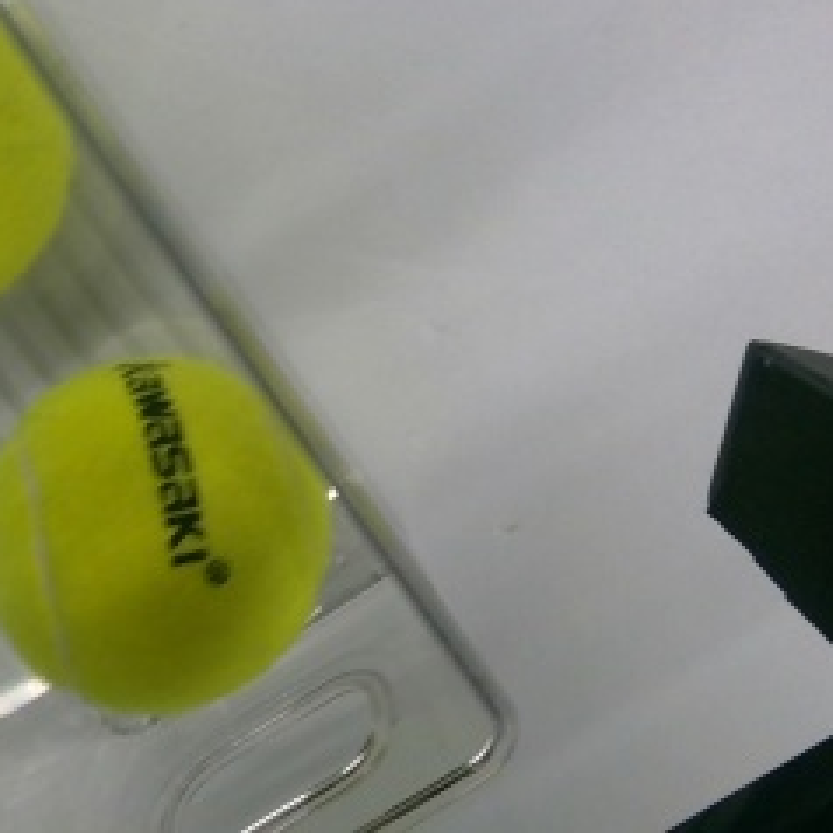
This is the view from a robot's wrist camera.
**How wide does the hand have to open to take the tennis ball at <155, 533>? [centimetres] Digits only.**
6

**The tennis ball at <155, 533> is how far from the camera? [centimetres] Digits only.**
12

